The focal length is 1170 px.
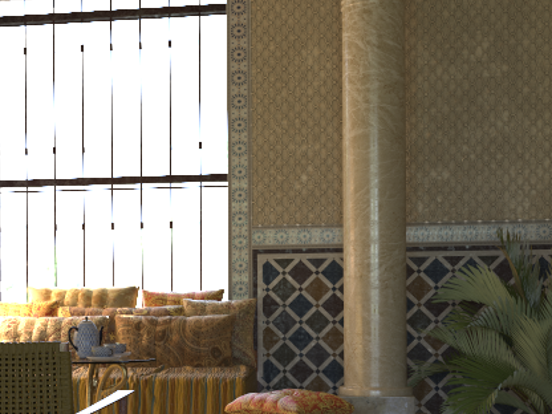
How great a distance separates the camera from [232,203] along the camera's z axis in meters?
12.0

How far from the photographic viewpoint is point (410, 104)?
1196 cm

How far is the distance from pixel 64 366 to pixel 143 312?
599 cm

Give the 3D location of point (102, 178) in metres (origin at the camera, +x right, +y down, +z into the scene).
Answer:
(-1.93, -0.32, 13.08)

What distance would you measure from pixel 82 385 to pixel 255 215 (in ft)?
8.46

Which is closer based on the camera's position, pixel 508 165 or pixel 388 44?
pixel 388 44

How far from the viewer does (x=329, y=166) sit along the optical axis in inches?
471

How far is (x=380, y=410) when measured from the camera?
10754 millimetres

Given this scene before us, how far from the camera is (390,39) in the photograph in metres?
11.1

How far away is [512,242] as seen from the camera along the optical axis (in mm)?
10796

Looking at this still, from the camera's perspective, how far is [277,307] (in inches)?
468

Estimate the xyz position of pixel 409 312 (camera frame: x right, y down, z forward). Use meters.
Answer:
(1.30, 1.05, 11.79)

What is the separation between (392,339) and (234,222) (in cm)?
211

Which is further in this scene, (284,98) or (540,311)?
(284,98)

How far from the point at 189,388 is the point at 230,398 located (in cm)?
39

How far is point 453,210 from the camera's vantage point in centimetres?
1185

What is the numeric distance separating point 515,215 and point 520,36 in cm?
173

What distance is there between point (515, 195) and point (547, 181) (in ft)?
1.06

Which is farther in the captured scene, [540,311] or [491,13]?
[491,13]

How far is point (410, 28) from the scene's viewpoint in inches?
473

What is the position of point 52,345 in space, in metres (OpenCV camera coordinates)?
(-1.07, 0.66, 5.52)
